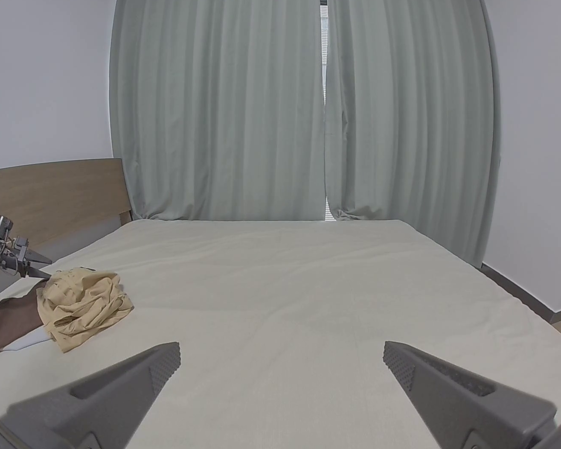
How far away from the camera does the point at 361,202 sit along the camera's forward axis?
4.591ft

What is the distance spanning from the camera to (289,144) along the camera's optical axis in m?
1.35

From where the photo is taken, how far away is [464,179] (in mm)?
1286

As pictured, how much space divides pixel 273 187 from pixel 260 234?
400 millimetres

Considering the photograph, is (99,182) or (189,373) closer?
(189,373)

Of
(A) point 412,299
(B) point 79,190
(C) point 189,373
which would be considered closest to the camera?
(C) point 189,373

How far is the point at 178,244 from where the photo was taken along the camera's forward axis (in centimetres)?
102.9

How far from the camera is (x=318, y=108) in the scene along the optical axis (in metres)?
1.27

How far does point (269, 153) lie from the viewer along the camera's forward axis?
138.2cm

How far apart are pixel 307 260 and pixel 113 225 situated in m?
1.36

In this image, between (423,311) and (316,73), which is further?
(316,73)

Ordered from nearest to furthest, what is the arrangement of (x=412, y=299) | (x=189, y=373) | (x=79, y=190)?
(x=189, y=373) < (x=412, y=299) < (x=79, y=190)

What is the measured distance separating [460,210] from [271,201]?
1385 mm

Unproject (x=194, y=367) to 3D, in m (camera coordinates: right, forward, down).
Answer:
(-0.171, 0.369, 0.281)

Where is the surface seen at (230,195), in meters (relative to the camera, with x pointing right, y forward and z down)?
(-0.343, 1.481, -0.200)

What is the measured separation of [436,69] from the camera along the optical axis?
1091 mm

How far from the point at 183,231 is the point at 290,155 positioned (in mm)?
804

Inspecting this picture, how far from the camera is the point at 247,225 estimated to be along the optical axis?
4.472ft

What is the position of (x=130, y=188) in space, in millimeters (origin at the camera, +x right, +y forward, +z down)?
(-1093, 1420, -268)

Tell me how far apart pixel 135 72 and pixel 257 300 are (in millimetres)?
1710

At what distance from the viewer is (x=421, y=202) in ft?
4.59

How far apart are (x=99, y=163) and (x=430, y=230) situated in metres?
2.30

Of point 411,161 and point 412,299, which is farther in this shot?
point 411,161
